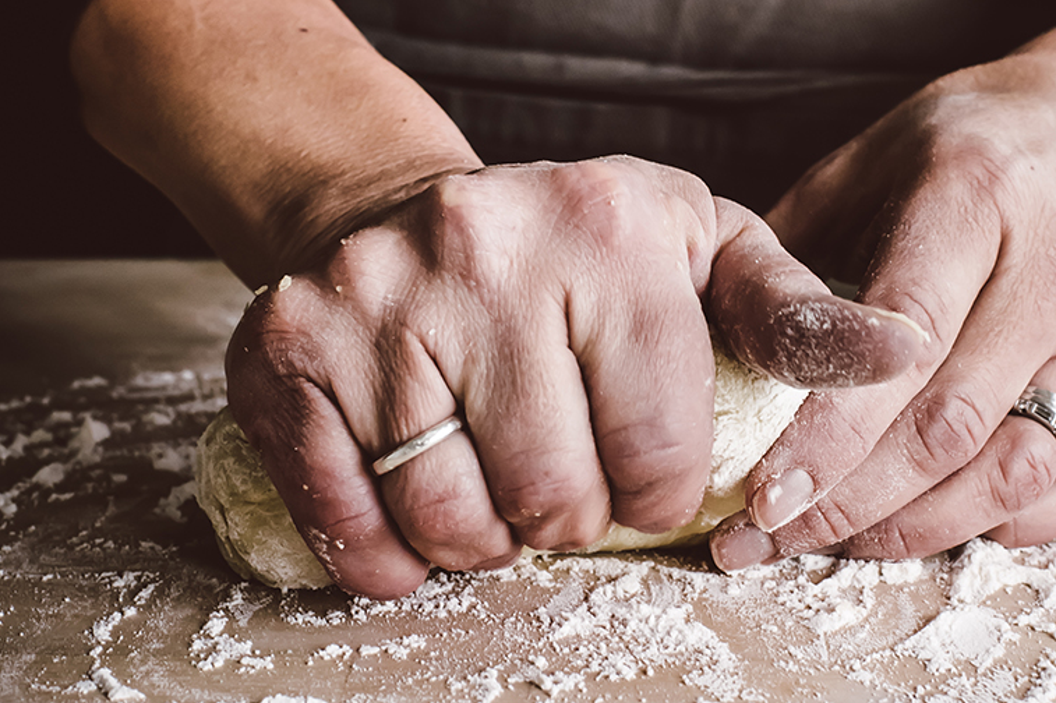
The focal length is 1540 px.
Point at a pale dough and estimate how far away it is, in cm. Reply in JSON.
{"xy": [296, 567], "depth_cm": 47.3}
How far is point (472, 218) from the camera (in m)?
0.417
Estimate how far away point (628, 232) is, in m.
0.424
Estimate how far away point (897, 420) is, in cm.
48.7
